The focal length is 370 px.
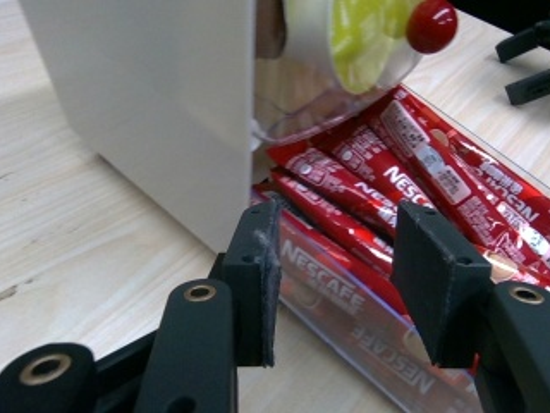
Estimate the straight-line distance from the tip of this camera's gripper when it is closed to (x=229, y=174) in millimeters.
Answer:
50

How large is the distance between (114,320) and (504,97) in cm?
39.7

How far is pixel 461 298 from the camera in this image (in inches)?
2.76

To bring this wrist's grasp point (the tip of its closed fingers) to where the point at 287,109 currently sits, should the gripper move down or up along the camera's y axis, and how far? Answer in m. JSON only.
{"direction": "up", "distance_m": 0.043}

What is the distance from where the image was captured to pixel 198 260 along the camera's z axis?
21.5 centimetres

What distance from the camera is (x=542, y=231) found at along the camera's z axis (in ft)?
0.595

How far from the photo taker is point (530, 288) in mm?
66

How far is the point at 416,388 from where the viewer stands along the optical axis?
0.147m

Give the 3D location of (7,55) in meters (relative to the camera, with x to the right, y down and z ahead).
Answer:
(-0.224, -0.127, 0.332)

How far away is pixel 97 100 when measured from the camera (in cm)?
19.1

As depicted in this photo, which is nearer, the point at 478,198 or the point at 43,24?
the point at 478,198

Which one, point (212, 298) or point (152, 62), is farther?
point (152, 62)

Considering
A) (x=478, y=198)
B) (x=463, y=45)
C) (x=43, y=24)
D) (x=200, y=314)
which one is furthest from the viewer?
(x=463, y=45)

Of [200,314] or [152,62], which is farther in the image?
[152,62]

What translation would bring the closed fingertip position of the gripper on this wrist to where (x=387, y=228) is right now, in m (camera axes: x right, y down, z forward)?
(0.026, 0.001, 0.035)

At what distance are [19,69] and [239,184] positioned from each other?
28.4 cm

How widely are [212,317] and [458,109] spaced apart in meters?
0.351

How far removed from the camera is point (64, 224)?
0.738 feet

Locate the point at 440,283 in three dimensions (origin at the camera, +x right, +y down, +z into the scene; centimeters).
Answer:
(3.4, 1.5, 7.3)

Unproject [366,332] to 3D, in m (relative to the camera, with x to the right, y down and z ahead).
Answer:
(0.037, 0.051, 0.147)

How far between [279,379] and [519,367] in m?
0.141

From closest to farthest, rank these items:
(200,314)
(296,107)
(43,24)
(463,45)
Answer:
1. (200,314)
2. (296,107)
3. (43,24)
4. (463,45)

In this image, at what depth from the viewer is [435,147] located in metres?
0.165

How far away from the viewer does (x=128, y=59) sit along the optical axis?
0.485 ft

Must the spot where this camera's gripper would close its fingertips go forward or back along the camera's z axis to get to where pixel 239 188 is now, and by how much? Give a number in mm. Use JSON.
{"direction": "forward", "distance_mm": 29}

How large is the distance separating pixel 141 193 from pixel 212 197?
0.332 feet
